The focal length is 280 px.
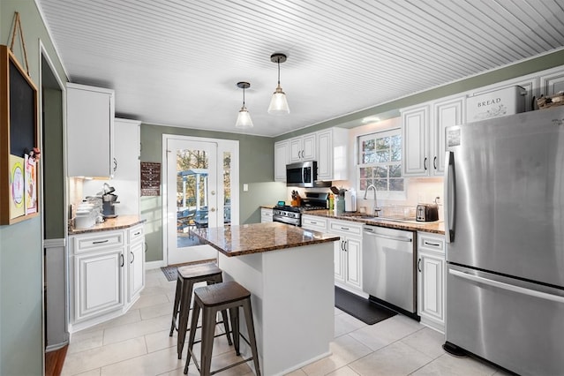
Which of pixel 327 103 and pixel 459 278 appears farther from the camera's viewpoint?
pixel 327 103

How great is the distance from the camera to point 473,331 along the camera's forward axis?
7.02 ft

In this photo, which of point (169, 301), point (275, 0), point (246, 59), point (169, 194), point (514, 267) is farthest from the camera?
point (169, 194)

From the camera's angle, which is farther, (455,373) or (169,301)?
(169,301)

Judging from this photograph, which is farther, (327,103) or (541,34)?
(327,103)

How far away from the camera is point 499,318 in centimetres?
200

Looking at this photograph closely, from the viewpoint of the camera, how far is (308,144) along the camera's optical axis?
4.70 meters

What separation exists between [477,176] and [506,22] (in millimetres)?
1018

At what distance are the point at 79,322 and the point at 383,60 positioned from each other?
354 cm

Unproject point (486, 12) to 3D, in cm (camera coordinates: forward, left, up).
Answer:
(175, -126, 108)

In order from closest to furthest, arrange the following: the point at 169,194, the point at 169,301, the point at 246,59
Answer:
1. the point at 246,59
2. the point at 169,301
3. the point at 169,194

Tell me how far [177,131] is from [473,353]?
4693 mm

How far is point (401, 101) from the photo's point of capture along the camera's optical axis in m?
3.32

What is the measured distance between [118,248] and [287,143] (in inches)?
130

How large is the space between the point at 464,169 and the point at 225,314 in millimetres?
2153

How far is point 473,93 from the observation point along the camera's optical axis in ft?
8.59

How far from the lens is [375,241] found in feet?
10.2

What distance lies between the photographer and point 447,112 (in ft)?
9.16

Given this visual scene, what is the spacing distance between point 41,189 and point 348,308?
2.83 meters

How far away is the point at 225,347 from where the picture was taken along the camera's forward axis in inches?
92.2

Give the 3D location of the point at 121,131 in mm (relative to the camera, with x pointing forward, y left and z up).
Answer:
(3826, 2157, 754)

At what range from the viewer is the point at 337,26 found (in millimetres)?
1850

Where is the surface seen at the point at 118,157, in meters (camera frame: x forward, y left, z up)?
(3.82, 2.19, 0.41)
